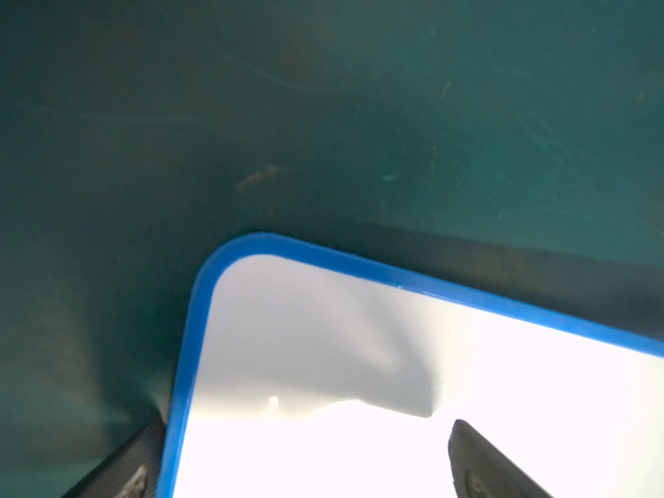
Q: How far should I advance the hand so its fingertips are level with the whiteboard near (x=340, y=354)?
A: 0.9 centimeters along the approach axis.
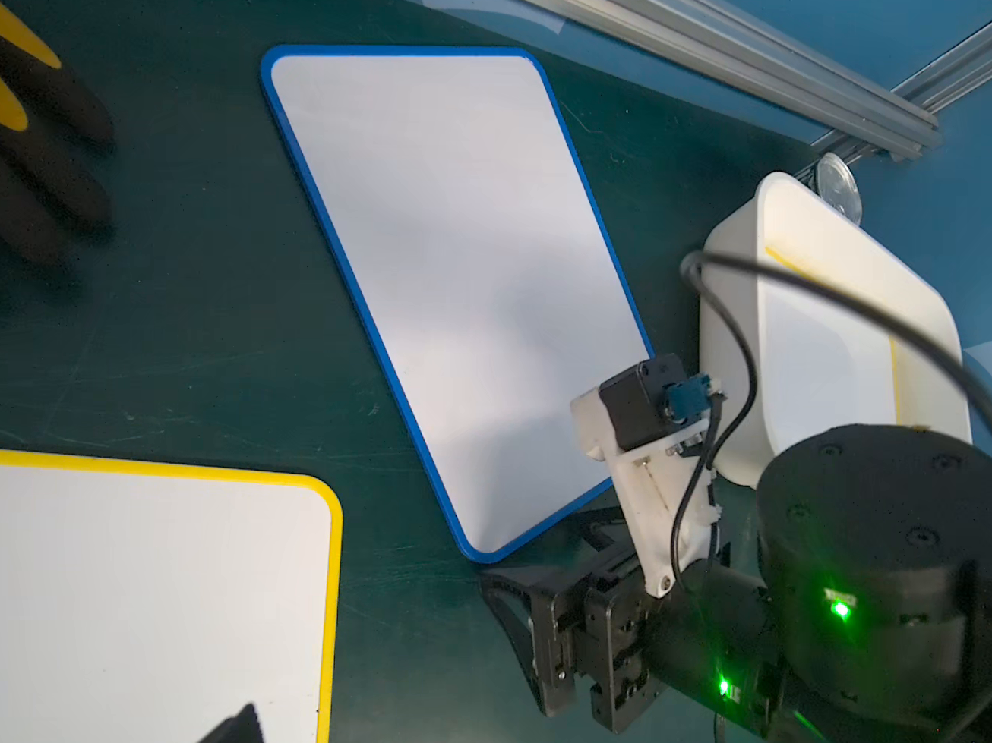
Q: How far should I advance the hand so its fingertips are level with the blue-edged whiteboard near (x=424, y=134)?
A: 30.0 centimeters along the approach axis.
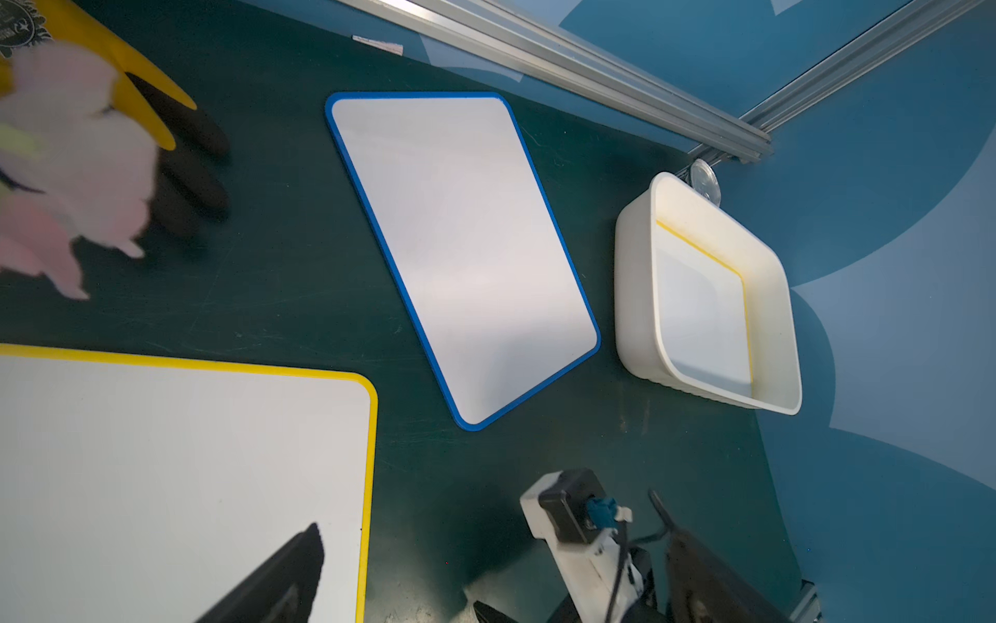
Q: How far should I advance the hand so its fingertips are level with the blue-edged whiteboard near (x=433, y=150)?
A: 30.9 centimeters along the approach axis.
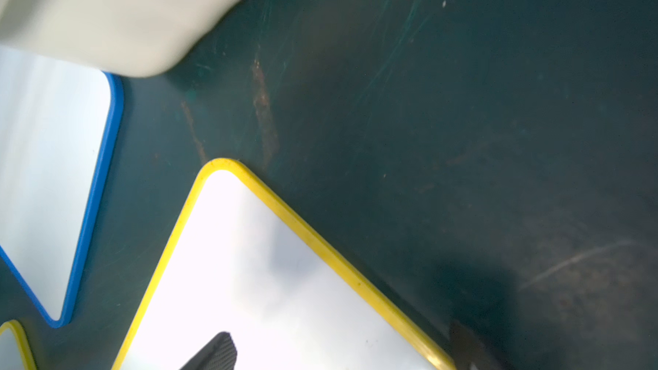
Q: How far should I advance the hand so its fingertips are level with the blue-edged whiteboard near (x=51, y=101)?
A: 14.7 centimeters along the approach axis.
